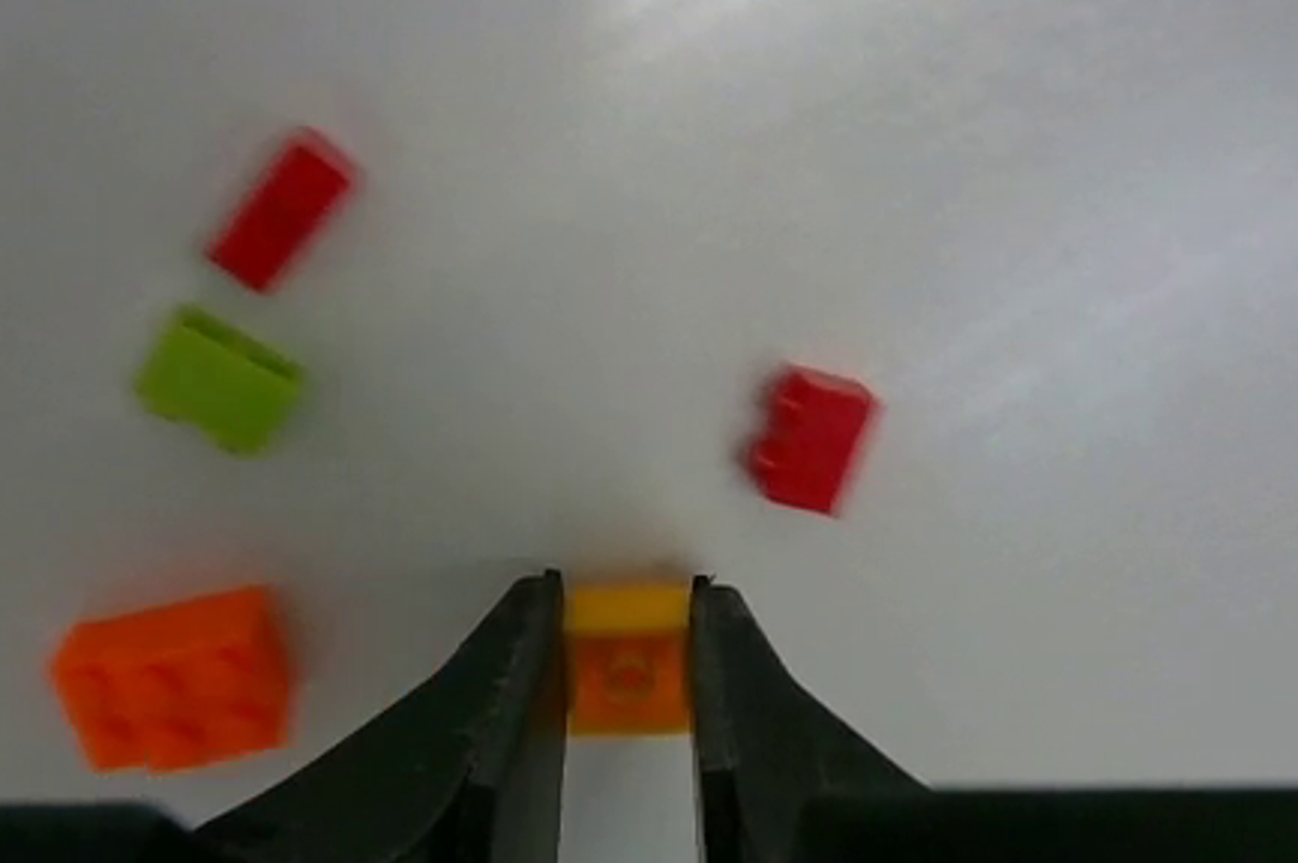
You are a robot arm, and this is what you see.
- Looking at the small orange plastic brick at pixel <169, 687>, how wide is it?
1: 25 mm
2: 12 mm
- 1
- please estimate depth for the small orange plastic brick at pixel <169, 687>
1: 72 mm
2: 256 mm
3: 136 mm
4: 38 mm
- 3
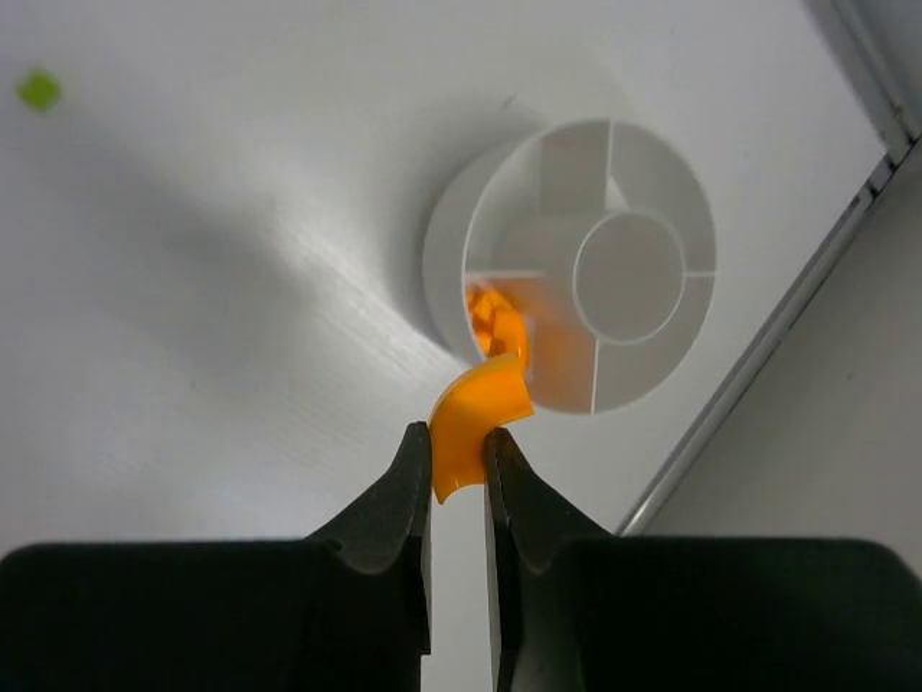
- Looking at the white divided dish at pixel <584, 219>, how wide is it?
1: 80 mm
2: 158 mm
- 2
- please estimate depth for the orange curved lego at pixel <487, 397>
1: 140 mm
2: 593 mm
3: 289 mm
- 1
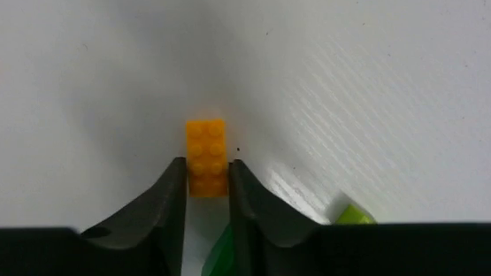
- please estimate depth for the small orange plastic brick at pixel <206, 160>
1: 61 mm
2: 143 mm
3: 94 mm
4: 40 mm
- 2
